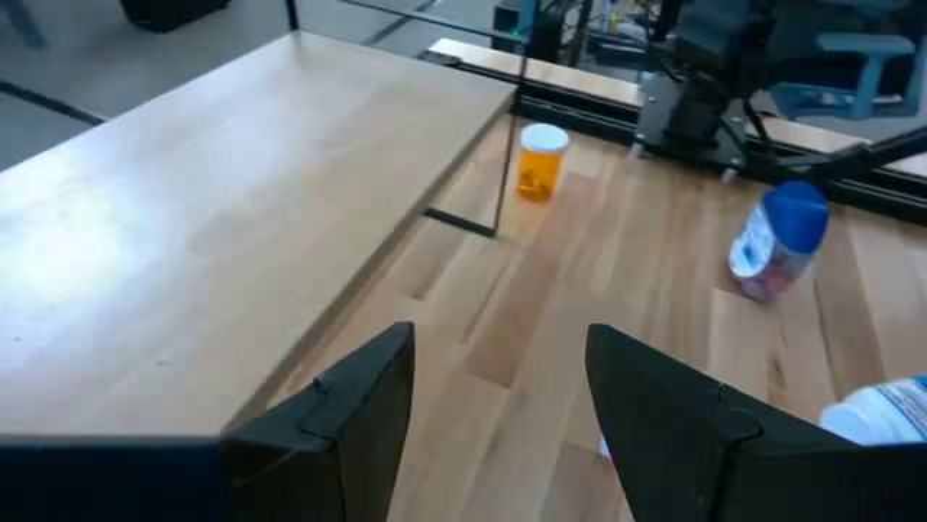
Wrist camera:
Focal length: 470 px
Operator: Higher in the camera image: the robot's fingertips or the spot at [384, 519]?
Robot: The robot's fingertips
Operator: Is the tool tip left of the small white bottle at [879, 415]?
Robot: Yep
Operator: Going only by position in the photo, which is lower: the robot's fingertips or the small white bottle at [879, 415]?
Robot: The small white bottle at [879, 415]
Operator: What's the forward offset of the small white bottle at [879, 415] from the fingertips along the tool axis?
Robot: 15.2 cm
